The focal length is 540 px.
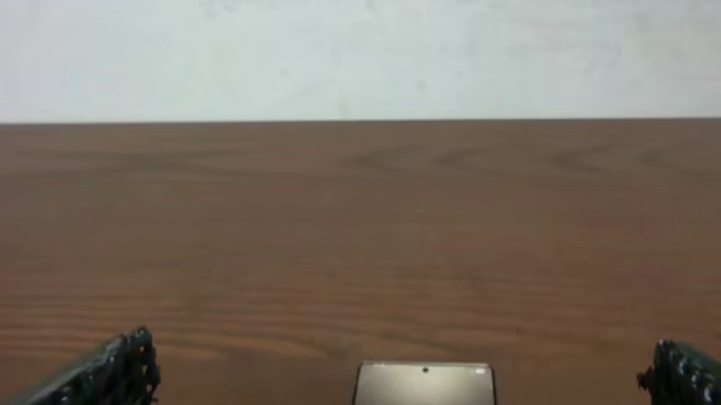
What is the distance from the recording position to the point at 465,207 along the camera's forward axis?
45.4cm

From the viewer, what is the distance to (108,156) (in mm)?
568

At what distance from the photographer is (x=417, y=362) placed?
0.318m

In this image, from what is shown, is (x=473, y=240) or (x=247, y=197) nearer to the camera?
(x=473, y=240)

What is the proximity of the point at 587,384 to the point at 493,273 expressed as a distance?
104 millimetres

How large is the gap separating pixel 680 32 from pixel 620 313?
0.375 m

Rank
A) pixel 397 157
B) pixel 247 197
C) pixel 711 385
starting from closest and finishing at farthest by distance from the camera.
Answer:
1. pixel 711 385
2. pixel 247 197
3. pixel 397 157

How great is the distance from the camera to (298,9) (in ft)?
1.839

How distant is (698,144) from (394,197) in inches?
13.25

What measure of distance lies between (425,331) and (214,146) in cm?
33.7

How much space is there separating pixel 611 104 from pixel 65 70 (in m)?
0.612

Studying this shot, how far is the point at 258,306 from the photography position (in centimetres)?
36.7

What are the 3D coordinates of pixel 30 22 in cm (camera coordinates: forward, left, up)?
(58.8, 34.4, 19.0)

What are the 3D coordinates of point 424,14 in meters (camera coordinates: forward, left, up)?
(0.552, -0.067, 0.198)

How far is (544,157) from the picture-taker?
0.522 m

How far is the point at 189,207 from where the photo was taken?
18.77 inches

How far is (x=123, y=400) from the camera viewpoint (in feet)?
0.293

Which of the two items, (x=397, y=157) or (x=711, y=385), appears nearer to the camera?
(x=711, y=385)

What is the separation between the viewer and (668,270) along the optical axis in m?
0.370

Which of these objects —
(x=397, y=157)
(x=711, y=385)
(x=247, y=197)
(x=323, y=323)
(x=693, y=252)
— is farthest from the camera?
(x=397, y=157)

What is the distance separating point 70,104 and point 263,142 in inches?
9.31

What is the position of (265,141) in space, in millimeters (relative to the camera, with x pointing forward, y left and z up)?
(579, 99, 65)

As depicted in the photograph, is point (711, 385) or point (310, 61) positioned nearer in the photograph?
point (711, 385)
